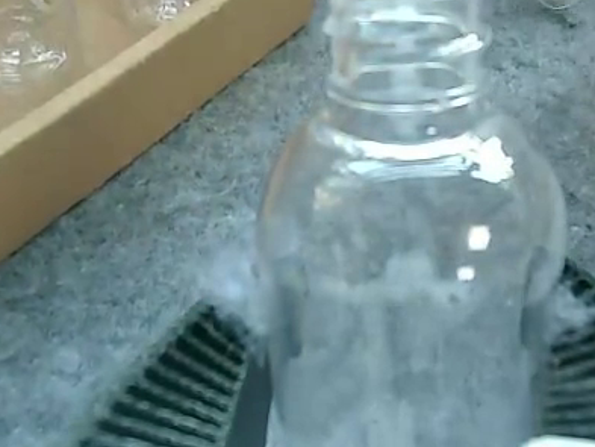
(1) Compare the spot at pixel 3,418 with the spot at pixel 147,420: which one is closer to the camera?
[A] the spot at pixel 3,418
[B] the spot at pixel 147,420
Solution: B
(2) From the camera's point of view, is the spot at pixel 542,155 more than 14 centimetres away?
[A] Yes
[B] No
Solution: A
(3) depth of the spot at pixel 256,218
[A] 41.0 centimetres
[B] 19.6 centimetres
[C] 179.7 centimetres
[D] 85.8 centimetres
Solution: B
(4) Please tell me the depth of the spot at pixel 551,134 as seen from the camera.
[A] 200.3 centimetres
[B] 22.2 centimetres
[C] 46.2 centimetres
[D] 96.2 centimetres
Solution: B
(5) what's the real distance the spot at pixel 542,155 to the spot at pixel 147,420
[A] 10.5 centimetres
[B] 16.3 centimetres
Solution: B
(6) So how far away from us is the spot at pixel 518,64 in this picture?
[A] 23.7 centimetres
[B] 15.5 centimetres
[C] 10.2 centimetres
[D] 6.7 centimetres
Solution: A
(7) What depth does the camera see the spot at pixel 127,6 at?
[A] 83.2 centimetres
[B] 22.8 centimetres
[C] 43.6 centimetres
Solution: B
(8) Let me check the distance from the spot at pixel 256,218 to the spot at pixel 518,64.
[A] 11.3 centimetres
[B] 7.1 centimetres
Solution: A
